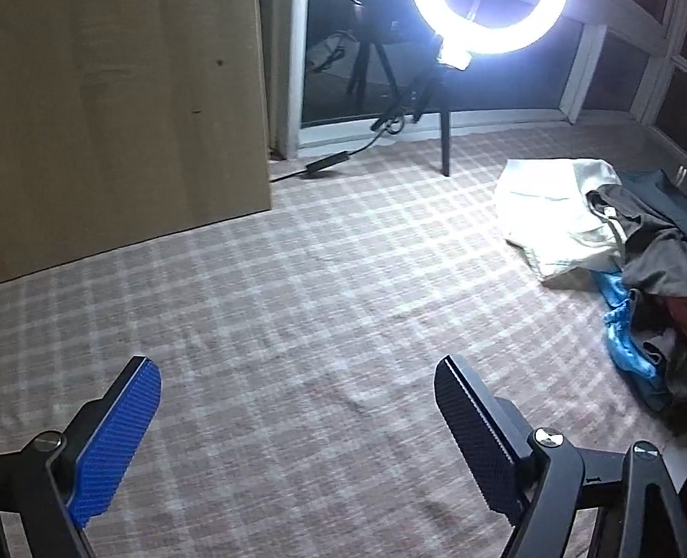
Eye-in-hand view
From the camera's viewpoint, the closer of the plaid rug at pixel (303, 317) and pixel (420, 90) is the plaid rug at pixel (303, 317).
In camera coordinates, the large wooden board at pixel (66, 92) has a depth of 0.301 m.
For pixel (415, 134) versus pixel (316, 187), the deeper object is pixel (415, 134).
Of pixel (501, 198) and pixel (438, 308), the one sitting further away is pixel (501, 198).
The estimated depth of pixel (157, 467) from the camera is 0.284 m.
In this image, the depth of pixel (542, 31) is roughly 0.455 m.
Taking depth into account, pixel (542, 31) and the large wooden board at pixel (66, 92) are 0.660 m apart.
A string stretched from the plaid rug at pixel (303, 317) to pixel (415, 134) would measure 0.487 m.
